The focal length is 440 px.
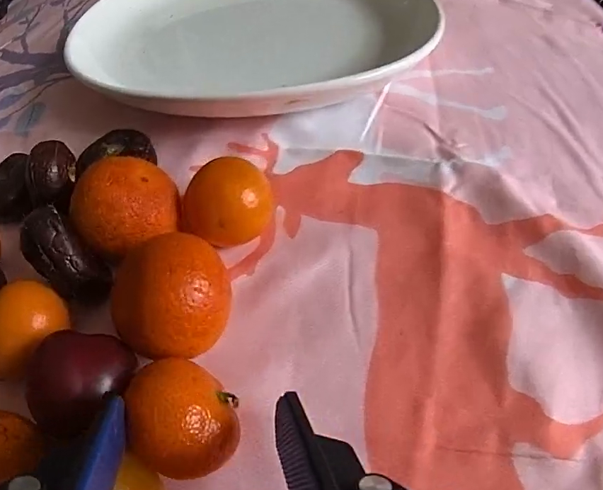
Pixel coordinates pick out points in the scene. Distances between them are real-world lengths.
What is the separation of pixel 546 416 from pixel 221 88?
0.229 m

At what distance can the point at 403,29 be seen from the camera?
0.866 feet

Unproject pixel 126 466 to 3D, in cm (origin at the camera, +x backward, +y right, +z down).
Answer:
(-10.1, -4.6, 6.1)

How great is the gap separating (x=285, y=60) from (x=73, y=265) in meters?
0.183

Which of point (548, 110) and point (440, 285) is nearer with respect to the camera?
point (440, 285)

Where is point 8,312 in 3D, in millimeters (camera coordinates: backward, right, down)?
(-129, -104, 23)

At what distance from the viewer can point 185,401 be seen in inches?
4.29

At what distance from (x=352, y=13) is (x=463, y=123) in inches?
5.38

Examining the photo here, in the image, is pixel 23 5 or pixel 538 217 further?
pixel 23 5

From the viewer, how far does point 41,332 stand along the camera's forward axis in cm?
13.1

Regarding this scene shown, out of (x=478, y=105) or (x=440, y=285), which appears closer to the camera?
(x=440, y=285)

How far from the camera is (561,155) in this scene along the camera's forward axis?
21.1 cm

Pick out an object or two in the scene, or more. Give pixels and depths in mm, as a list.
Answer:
- empty white plate (257, 24): 292 mm
- orange (182, 417): 106 mm

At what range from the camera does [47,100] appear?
0.847ft

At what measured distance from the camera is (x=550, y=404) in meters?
0.134

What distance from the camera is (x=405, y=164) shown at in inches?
8.06

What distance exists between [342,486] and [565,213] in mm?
178

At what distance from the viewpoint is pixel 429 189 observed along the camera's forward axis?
194 mm
